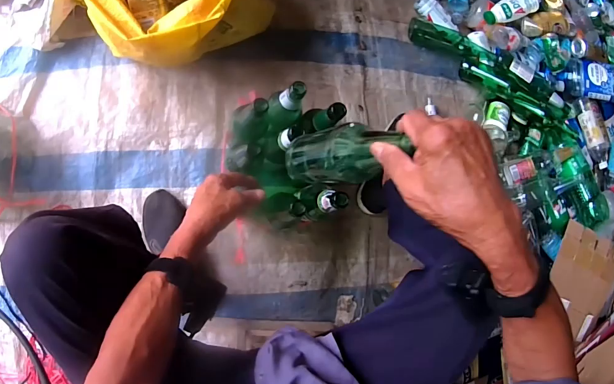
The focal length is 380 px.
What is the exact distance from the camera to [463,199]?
0.873 ft

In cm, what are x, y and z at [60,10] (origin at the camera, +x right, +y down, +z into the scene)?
(-55.3, -43.7, 67.8)

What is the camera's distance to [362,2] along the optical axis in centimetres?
93.3

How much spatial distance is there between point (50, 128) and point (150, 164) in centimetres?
26.4

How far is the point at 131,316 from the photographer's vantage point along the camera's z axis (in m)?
0.33

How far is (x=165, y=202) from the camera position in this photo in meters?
0.73

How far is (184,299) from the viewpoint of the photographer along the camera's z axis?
39.1cm

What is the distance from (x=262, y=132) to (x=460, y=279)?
468mm

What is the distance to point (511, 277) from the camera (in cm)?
26.9

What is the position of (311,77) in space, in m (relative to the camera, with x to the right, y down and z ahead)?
(0.015, -0.266, 0.859)

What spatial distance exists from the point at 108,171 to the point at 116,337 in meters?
0.53

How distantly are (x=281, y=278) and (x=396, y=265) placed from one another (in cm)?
28.6

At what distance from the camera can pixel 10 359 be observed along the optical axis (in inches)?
25.00

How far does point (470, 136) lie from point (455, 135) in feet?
0.06

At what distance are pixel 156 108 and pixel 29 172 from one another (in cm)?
33.2

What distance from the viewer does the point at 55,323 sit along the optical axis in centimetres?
30.0

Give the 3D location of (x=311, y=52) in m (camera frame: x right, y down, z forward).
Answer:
(0.019, -0.337, 0.886)

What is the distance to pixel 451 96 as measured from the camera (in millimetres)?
981
